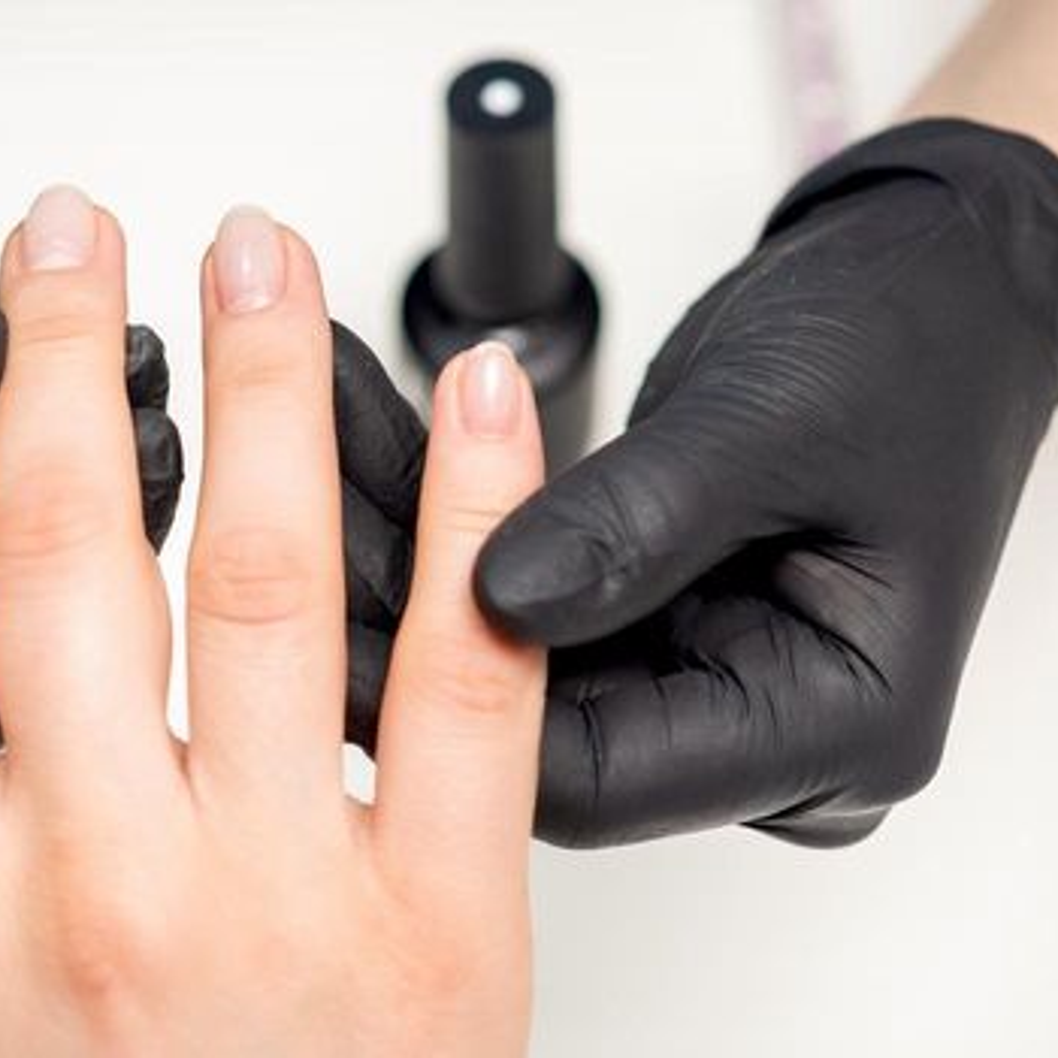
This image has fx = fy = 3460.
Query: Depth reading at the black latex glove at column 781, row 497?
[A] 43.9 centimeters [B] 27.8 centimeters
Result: A
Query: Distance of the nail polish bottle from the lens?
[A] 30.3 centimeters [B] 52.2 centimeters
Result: B
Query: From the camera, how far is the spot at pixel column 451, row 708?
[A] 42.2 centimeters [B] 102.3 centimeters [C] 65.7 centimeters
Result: A
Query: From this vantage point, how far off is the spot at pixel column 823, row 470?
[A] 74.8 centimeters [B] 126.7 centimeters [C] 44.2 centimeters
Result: C
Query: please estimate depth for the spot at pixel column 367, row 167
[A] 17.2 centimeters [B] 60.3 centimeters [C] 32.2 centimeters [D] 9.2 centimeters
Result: B
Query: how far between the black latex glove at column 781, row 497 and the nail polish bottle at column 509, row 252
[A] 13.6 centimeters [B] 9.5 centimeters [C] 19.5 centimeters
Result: B
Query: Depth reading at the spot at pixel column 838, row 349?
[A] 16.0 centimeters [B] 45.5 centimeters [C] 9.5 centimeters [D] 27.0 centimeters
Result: B
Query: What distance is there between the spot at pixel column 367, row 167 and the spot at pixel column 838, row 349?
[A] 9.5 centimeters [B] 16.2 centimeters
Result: B
